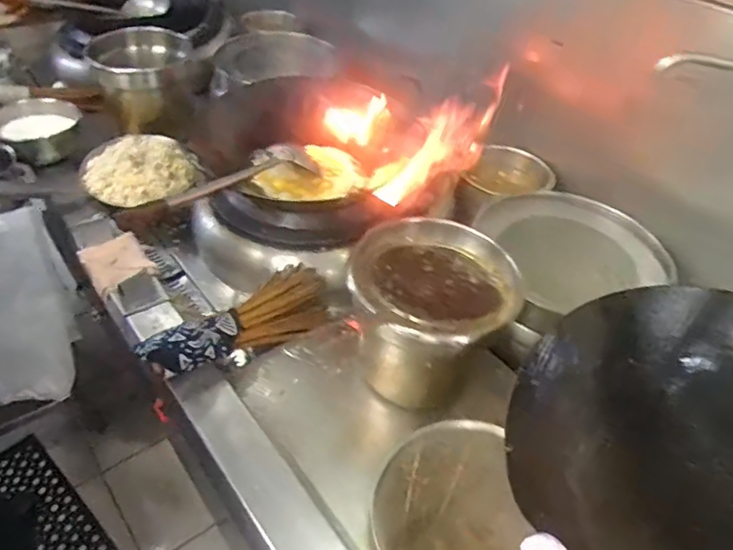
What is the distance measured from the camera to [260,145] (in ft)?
4.13

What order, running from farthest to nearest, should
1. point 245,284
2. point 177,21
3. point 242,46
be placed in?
point 177,21, point 242,46, point 245,284

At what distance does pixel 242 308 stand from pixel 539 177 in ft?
2.42

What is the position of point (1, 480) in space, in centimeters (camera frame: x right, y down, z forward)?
(-95.1, 53.5, 146.3)

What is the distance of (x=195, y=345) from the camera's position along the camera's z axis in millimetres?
833

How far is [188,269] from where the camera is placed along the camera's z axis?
3.743 ft

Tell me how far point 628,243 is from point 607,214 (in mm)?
61

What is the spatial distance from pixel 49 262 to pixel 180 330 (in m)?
0.58

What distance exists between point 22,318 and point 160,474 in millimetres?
640

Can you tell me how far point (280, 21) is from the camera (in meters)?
1.85

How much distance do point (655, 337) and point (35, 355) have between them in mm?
1280

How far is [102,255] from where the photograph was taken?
3.242 feet

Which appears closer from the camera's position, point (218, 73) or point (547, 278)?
point (547, 278)

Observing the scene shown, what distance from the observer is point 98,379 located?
1467mm

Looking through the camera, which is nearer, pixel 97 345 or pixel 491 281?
pixel 491 281

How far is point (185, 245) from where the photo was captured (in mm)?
1142

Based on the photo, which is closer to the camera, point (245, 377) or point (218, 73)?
point (245, 377)

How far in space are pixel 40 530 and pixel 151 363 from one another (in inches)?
39.83

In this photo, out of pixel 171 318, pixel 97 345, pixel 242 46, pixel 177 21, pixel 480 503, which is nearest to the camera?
pixel 480 503

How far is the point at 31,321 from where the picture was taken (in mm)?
1254

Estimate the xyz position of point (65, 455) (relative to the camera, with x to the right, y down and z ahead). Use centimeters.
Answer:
(-81.3, 48.7, 152.6)

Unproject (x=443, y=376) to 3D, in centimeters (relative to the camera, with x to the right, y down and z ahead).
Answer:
(11.4, 15.2, 86.7)

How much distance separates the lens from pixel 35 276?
121.5 centimetres
